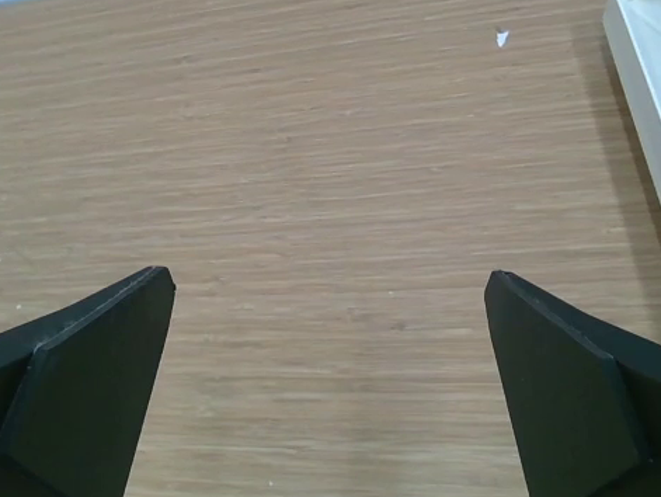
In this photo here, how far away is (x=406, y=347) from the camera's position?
0.353 metres

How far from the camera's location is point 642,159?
1.233 ft

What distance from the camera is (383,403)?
0.340 metres

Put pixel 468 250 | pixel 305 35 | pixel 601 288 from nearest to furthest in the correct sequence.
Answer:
pixel 601 288 → pixel 468 250 → pixel 305 35

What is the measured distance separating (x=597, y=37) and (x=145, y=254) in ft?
1.337

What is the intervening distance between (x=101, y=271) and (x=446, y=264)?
0.890 ft

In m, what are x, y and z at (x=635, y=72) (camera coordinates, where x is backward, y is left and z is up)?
(-0.342, -0.195, 0.113)

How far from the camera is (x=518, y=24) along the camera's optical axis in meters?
0.464

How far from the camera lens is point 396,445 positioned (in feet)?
1.072

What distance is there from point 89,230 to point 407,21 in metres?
0.341

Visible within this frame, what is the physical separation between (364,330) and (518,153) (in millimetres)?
174

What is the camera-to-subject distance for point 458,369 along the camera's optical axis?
0.339m

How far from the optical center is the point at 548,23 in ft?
1.499

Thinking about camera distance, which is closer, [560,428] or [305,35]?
[560,428]

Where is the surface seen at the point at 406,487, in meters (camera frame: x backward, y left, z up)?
(-0.315, -0.043, -0.135)

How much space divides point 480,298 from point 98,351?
286 mm

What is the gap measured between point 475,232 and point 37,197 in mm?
391

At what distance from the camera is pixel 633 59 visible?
1.122 ft

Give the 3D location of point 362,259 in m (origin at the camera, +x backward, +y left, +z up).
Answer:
(-0.391, -0.023, -0.007)

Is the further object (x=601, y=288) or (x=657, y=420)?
(x=601, y=288)

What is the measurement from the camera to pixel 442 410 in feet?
1.083

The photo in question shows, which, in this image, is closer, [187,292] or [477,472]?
[477,472]

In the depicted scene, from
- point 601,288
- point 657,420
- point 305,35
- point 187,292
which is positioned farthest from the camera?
point 305,35
